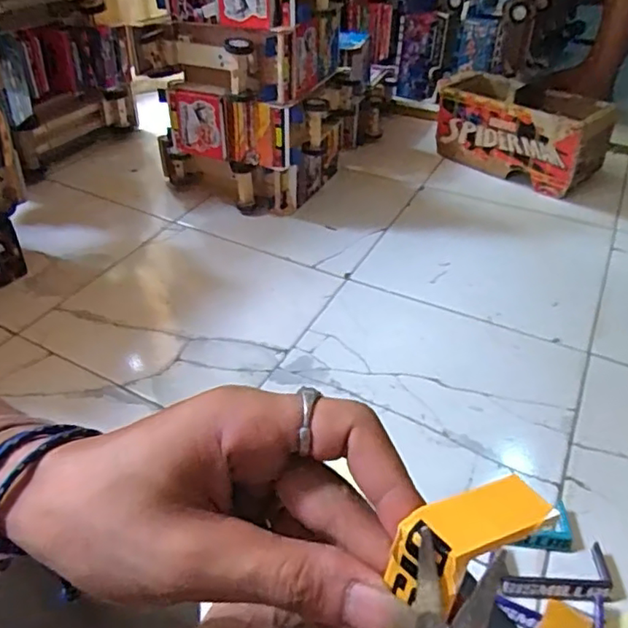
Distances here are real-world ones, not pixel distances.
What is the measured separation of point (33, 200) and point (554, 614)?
3.770 feet

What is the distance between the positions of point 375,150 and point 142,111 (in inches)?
34.13

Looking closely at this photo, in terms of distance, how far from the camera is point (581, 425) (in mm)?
791

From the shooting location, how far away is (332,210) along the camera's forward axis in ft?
3.925

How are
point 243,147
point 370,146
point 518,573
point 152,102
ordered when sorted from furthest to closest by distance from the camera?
point 152,102
point 370,146
point 243,147
point 518,573

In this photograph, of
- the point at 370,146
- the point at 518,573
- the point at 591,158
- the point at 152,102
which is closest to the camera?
the point at 518,573

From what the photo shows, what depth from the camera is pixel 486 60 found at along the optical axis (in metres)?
1.429

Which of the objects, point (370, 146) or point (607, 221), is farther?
point (370, 146)

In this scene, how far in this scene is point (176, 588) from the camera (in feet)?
0.611

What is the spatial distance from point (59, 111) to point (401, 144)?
0.821 meters

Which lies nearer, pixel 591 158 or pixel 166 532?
pixel 166 532

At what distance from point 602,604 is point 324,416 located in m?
0.564

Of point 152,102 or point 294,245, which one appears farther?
point 152,102

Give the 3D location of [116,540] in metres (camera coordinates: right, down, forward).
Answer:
(-0.063, 0.070, 0.189)

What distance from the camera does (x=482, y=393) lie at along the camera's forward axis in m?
0.832

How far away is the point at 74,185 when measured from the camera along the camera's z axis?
1.263 meters

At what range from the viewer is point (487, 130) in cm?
126.8

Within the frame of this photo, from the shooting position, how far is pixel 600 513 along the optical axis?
69.7cm

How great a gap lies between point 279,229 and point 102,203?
0.407 meters

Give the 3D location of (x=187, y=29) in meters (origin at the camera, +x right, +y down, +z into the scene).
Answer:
(-0.229, -0.512, 0.981)

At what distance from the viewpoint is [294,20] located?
0.941 meters

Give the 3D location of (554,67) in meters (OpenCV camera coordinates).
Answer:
(0.749, -0.776, 1.788)

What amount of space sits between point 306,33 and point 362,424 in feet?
3.012
